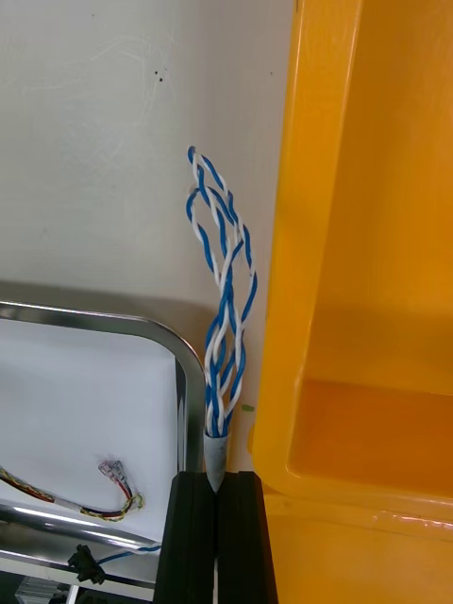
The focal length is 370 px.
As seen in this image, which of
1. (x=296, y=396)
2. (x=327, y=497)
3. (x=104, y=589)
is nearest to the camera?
(x=296, y=396)

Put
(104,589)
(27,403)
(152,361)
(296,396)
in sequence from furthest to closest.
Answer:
(104,589) > (27,403) > (152,361) > (296,396)

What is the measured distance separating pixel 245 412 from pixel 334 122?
187 millimetres

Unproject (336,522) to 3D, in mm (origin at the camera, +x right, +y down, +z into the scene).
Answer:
(57, 106, 177)

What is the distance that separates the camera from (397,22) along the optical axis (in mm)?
143

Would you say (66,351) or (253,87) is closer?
(253,87)

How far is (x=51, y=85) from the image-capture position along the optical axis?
172 millimetres

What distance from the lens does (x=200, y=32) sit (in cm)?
15.4

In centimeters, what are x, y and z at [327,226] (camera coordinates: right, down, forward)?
(3.4, -2.4, 11.5)

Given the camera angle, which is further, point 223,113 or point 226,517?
point 223,113

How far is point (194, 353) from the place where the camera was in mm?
189

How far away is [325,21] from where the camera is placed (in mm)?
92

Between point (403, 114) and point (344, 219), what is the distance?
0.049m

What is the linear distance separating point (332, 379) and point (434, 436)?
57 millimetres

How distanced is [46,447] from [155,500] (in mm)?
94

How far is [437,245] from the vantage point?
0.579 feet

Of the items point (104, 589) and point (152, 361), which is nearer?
point (152, 361)

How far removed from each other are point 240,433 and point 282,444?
0.097 metres

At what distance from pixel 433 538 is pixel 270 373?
119 mm

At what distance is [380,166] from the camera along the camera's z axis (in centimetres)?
16.6

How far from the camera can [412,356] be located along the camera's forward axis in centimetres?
20.4

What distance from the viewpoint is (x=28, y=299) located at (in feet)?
0.749

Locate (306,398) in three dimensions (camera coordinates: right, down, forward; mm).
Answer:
(50, 55, 211)
